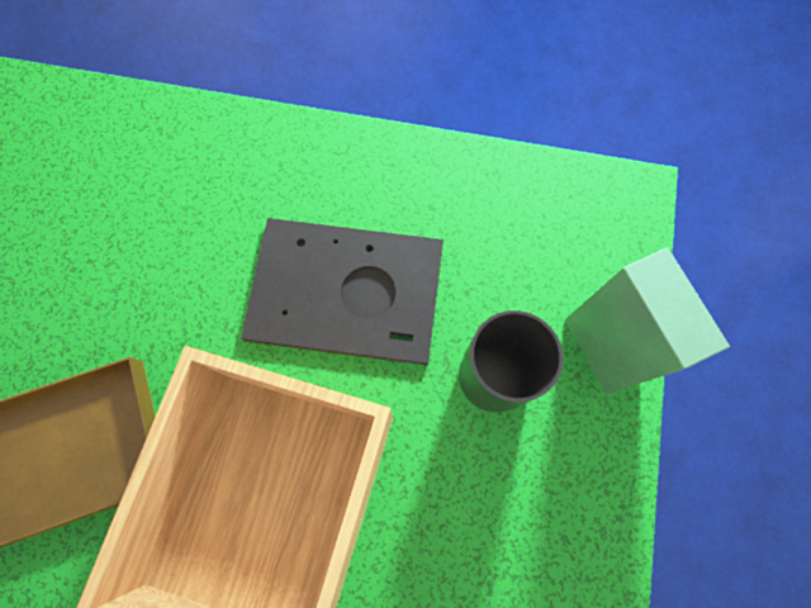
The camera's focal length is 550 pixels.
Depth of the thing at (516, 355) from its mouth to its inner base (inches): 4.1
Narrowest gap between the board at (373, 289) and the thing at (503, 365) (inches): 1.1
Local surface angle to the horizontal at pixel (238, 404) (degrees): 0
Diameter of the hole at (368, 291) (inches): 2.1
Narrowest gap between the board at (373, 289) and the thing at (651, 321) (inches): 4.9
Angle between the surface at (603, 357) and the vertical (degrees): 0
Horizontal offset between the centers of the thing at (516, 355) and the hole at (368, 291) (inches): 5.6
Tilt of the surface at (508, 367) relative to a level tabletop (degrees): 0
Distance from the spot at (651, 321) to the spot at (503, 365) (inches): 6.4
